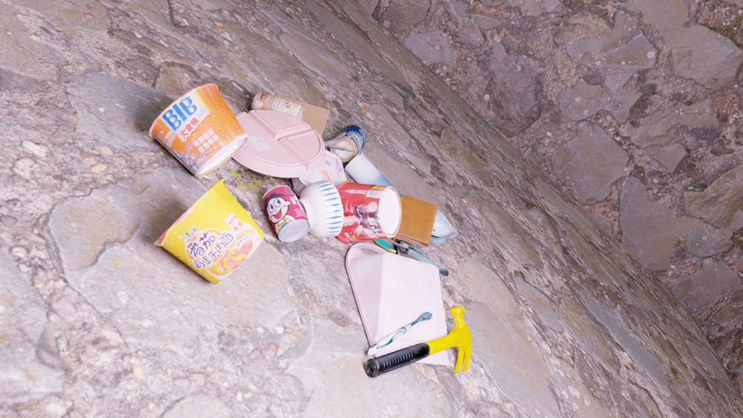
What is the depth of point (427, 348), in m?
0.99
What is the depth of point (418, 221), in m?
1.27
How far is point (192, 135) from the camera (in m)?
0.91
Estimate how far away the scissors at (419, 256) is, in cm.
121.9
